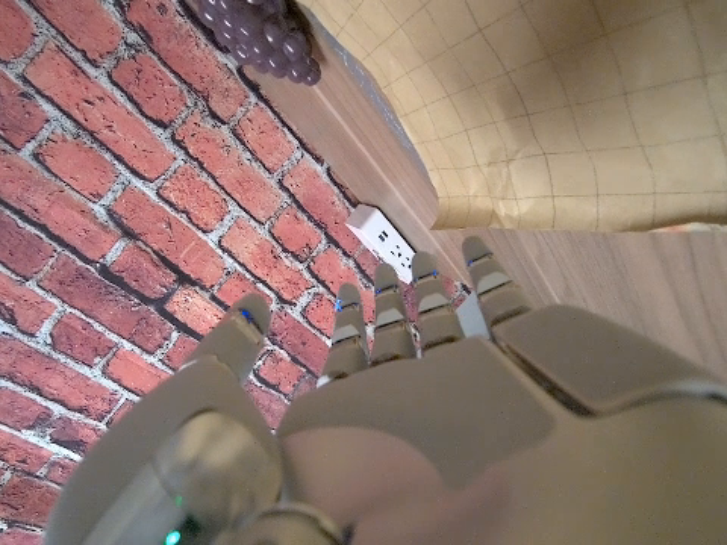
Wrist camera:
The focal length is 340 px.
Estimate the true distance between the grapes at (x=261, y=35) and the spot at pixel (x=26, y=515). Round it. about 30 in
Estimate the true distance between the spot at pixel (x=580, y=303) and the power strip at (x=385, y=238). Round it. about 11 in
Estimate the true distance between the spot at pixel (x=720, y=129) and the paper at (x=582, y=106). Round it. about 2 in
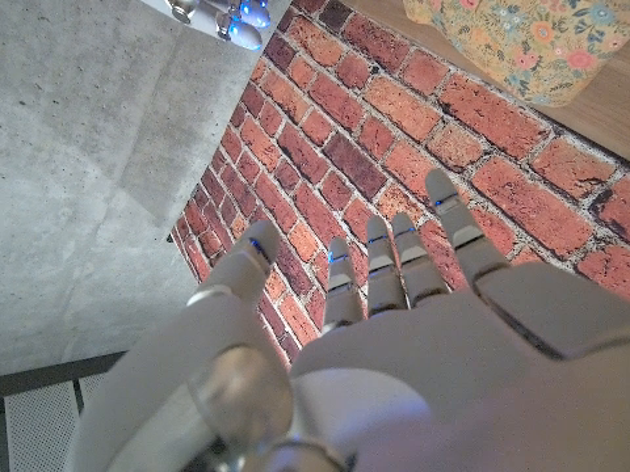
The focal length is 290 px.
Estimate the true distance between the spot at pixel (x=298, y=81) and the spot at pixel (x=66, y=405). Round it. about 52 in
Estimate the true distance between the spot at pixel (x=281, y=102) and the paper at (x=537, y=38). Round it. about 24 in
Estimate the true distance between the spot at pixel (x=437, y=252) and the spot at pixel (x=36, y=207). Round it. about 40 in
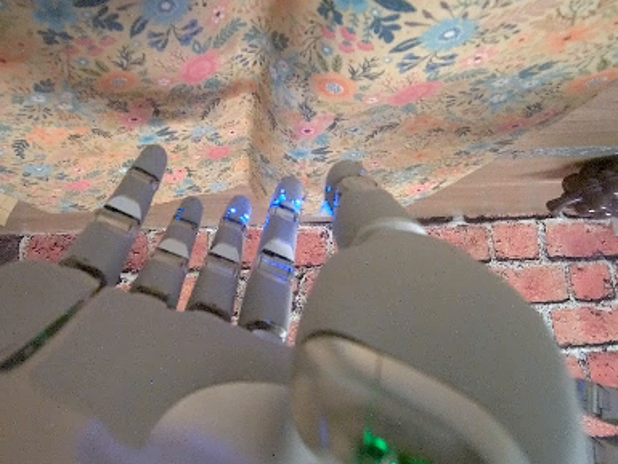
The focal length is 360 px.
Estimate the true distance between the spot at pixel (x=612, y=374) and the spot at pixel (x=443, y=233). Round it. about 14 in
Estimate the true distance between the spot at pixel (x=154, y=241) and the spot at pixel (x=570, y=180). Round it. about 21 in
Estimate the true distance between the spot at pixel (x=602, y=260) and the spot at pixel (x=572, y=320). Round it. about 5 in
